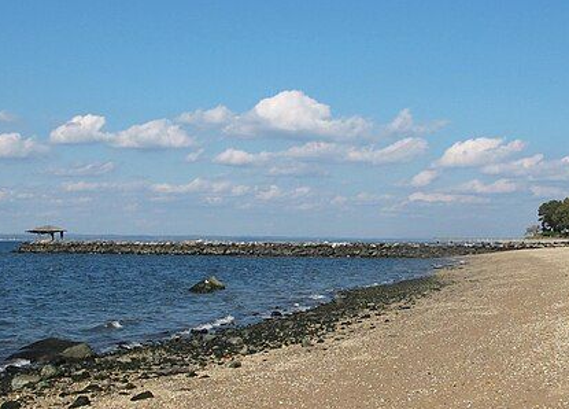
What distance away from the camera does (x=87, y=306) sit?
43836mm

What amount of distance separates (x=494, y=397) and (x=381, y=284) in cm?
4264

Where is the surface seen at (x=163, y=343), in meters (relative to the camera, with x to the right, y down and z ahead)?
(-4.20, 4.86, 28.25)

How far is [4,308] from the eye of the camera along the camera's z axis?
43.3 meters

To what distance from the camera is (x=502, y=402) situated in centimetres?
1366

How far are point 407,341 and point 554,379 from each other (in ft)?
29.4

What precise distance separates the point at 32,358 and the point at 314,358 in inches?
377

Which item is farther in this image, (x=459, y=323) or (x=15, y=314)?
(x=15, y=314)

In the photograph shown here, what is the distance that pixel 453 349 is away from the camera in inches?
833

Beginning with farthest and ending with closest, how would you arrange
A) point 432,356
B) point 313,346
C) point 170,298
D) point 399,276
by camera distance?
1. point 399,276
2. point 170,298
3. point 313,346
4. point 432,356

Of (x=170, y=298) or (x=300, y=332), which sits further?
(x=170, y=298)

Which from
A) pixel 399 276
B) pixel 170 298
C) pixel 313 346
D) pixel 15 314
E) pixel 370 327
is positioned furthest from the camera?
pixel 399 276

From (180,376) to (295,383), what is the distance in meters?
3.97

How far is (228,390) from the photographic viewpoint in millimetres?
17567

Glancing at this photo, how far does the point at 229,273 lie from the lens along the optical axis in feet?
256

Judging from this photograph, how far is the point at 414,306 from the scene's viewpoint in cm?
3699

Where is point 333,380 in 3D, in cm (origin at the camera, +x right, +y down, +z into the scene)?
(108, 386, 1768)

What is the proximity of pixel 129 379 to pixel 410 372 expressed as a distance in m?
7.31

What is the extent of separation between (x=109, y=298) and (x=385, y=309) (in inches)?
779

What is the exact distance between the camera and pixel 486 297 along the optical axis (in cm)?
3871

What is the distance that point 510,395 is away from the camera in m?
14.1

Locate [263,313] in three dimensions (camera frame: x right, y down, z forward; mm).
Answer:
(-981, 5239, 38799)
